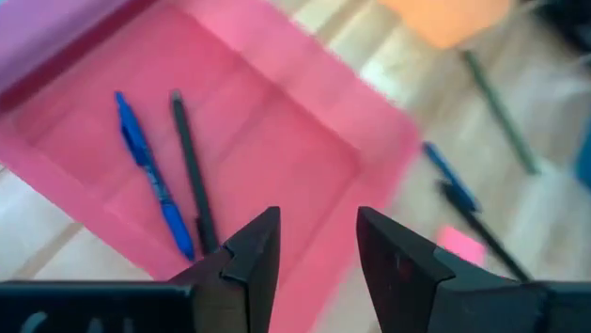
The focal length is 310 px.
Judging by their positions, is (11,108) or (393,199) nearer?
(11,108)

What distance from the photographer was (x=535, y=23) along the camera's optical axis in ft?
1.355

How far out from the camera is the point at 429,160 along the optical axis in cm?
31.0

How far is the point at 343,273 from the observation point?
257mm

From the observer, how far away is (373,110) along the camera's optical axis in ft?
0.804

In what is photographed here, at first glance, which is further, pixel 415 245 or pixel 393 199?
pixel 393 199

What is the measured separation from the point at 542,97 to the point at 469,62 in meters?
0.113

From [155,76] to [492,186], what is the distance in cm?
34.9

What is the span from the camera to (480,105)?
0.348m

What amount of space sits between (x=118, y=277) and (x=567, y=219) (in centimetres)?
45.0

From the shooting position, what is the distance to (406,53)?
338 millimetres

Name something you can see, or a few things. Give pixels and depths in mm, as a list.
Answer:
- blue pen [171, 215]: 223 mm
- black pen [190, 171]: 237 mm

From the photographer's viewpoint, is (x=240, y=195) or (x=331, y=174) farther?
(x=331, y=174)

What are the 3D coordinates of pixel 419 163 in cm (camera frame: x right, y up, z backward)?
(12.5, 0.3, -30.6)

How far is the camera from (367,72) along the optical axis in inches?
12.47

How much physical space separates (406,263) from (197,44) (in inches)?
10.46

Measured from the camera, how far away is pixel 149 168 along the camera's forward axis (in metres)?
0.230

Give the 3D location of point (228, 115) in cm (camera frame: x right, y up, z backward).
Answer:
(-5.8, 4.4, -26.4)
